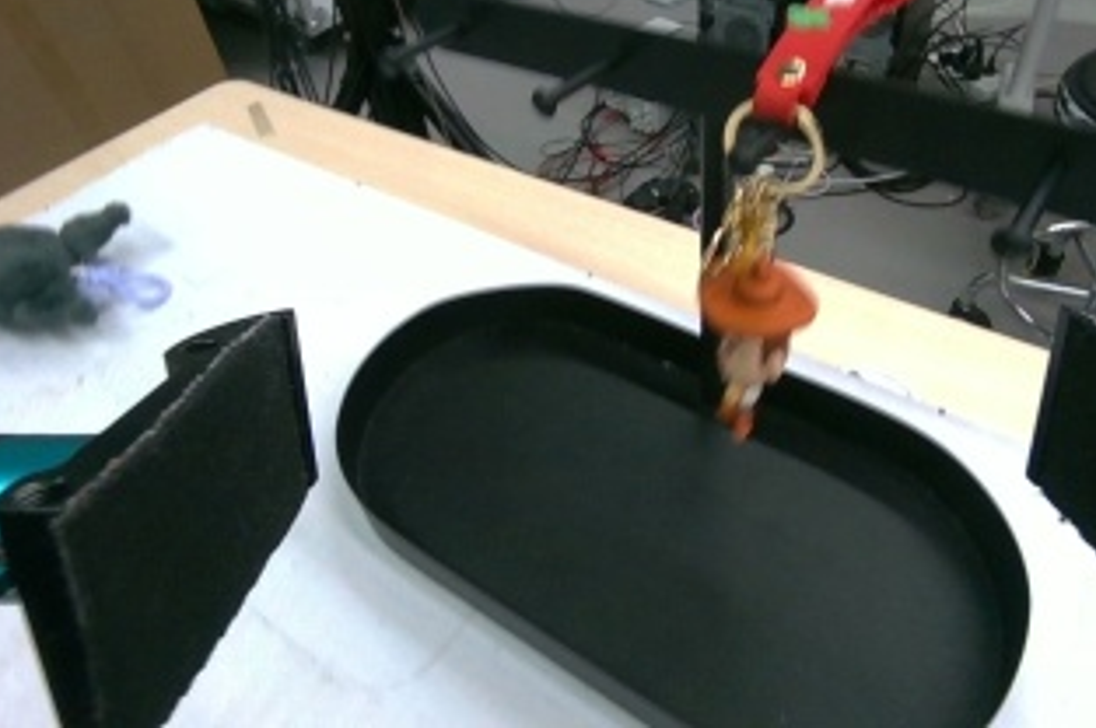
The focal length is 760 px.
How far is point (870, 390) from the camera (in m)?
0.372
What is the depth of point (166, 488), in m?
0.064
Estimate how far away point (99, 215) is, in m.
0.469
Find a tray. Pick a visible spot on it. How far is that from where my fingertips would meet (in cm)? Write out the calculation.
Where the fingertips would meet: pixel (647, 351), depth ≈ 11.2 cm
Tray: pixel (772, 579), depth ≈ 30.3 cm
Ahead = object depth - fingertip depth = 30.3 - 11.2 = 19.1 cm
Right of the fingertips ≈ 6.5 cm
Down from the fingertips ≈ 10.2 cm
Total distance = sqrt(ahead^2 + right^2 + down^2) = sqrt(19.1^2 + 6.5^2 + 10.2^2) = 22.6 cm
